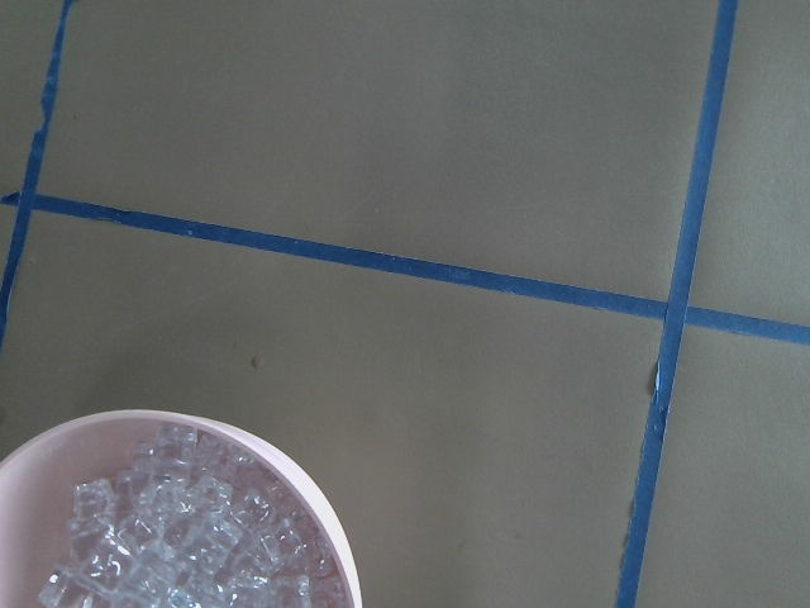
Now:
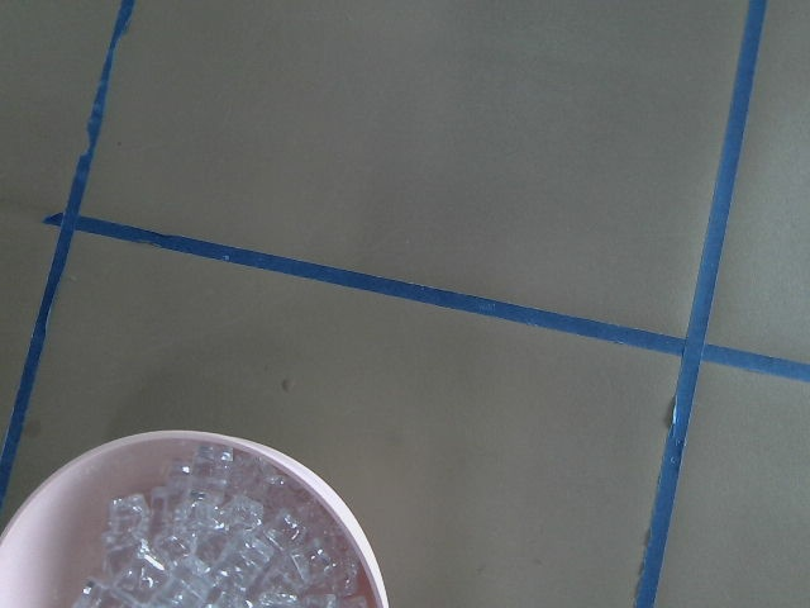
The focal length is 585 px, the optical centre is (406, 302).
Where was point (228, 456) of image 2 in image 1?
[193, 437]
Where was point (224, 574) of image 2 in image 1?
[192, 558]
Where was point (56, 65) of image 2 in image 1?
[7, 37]
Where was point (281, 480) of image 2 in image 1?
[249, 460]
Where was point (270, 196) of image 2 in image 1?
[232, 167]
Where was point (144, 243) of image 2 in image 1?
[104, 221]
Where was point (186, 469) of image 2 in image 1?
[151, 451]
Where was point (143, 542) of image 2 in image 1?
[109, 527]
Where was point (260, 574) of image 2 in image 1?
[229, 557]
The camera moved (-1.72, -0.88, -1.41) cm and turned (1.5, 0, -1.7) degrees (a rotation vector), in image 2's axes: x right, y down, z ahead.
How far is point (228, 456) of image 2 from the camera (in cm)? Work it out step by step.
Match in image 1: (193, 437)
Lens distortion: small
With the camera's turn undone = (193, 437) rotated by (-1.5, 0, 1.7) degrees = (187, 447)
Shift in x = 187 - 228 = -41 px
Pixels from centre = 187 - 406 = -219 px
Depth = (focal length * move right - pixels from centre * move ahead) / shift = (585 * (-1.72) - (-219) * (-1.41)) / (-41) = (-1006.2 - 308.79) / (-41) = -1314.99 / (-41) = 32.1 cm
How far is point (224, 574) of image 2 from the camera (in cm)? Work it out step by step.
Match in image 1: (192, 558)
Lens distortion: small
With the camera's turn undone = (192, 558) rotated by (-1.5, 0, 1.7) degrees = (182, 570)
Shift in x = 182 - 224 = -42 px
Pixels from centre = 182 - 406 = -224 px
Depth = (focal length * move right - pixels from centre * move ahead) / shift = (585 * (-1.72) - (-224) * (-1.41)) / (-42) = (-1006.2 - 315.84) / (-42) = -1322.04 / (-42) = 31.5 cm
